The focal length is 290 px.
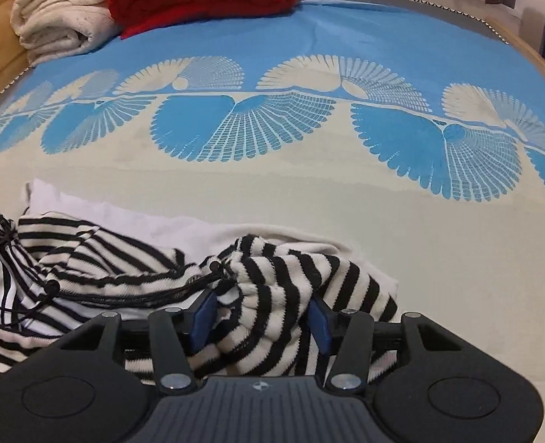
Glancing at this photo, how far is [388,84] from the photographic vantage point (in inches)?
16.14

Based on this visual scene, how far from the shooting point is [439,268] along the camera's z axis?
0.23m

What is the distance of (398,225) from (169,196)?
24.0cm

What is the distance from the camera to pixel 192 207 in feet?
0.96

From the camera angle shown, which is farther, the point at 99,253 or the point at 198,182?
the point at 198,182

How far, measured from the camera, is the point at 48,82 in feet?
2.10

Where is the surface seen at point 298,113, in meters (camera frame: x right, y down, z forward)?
(0.035, -0.147, 0.371)

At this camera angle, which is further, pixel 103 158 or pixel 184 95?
pixel 184 95

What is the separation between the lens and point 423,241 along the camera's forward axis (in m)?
0.25

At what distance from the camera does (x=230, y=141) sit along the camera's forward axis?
34.9 centimetres

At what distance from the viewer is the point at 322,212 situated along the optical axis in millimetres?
274

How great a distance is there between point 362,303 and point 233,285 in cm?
7.3

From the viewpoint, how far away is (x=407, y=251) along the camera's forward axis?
0.793 feet

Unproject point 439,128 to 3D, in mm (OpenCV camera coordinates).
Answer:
(234, -132, 341)

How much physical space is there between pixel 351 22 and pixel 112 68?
625 millimetres

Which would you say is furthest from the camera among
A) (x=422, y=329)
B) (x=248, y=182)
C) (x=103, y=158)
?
(x=103, y=158)

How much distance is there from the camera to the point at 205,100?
413 mm

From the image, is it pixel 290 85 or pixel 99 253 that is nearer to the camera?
pixel 99 253

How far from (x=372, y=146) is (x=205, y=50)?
1.480 feet

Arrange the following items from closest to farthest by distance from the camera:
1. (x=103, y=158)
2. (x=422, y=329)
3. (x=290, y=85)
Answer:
(x=422, y=329), (x=103, y=158), (x=290, y=85)

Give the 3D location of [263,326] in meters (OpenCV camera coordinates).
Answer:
(-0.004, 0.052, 0.137)

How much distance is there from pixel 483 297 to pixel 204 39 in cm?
74.4

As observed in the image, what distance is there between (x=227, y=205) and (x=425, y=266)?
0.20m
